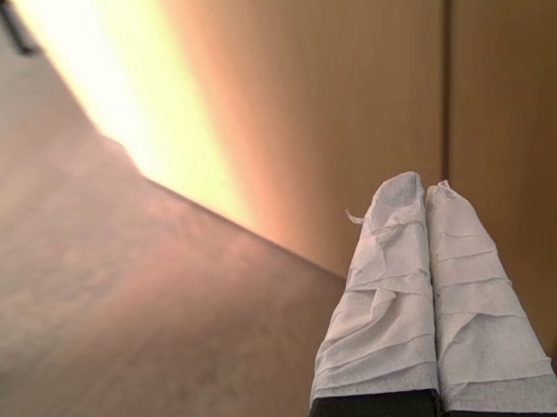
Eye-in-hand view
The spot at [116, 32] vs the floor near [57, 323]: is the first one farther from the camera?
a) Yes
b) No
b) No
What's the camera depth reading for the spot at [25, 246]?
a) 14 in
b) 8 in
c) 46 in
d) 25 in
c) 46 in
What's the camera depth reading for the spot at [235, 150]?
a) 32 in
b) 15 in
a) 32 in
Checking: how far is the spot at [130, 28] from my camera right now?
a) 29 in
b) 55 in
a) 29 in
